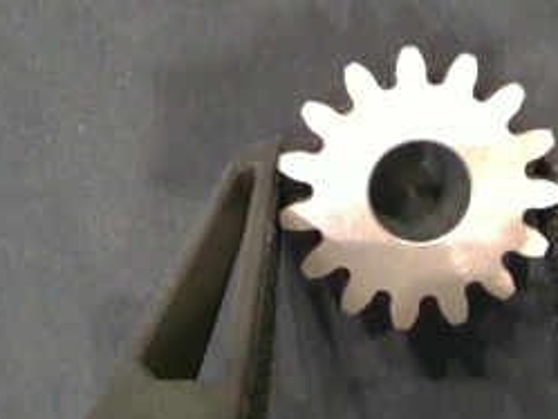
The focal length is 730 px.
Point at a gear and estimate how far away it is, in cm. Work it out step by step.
Pixel: (420, 133)
Edge pixels: (406, 47), (429, 297)
Apparent size = √((429 - 406)² + (297 - 47)²) = 251 px
Physical size ≈ 3.9 cm
Depth = focal length × physical size / apparent size = 730 × 3.9 / 251 = 11.3 cm
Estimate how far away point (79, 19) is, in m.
0.126
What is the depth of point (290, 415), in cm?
14.1
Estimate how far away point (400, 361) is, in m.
0.140
